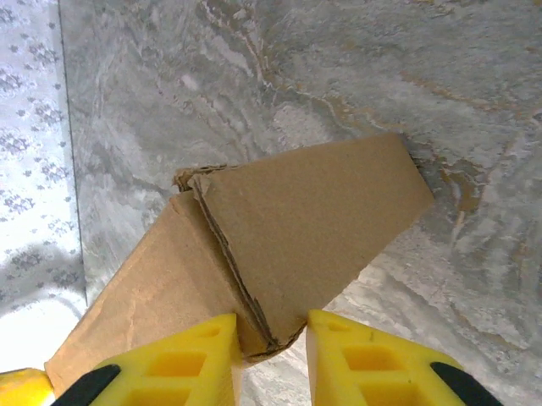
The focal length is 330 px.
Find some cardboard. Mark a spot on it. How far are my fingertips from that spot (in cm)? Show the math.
Where the fingertips would meet: pixel (275, 328), depth ≈ 9.3 cm
Cardboard: pixel (268, 237), depth ≈ 9.6 cm
Forward = object depth - fingertip depth = 9.6 - 9.3 = 0.3 cm
Right of the fingertips ≈ -0.2 cm
Down from the fingertips ≈ -2.6 cm
Total distance = √(forward² + right² + down²) = √(0.3² + (-0.2)² + (-2.6)²) = 2.6 cm
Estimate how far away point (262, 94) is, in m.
0.287
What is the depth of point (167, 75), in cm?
39.1
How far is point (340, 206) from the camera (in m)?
0.126
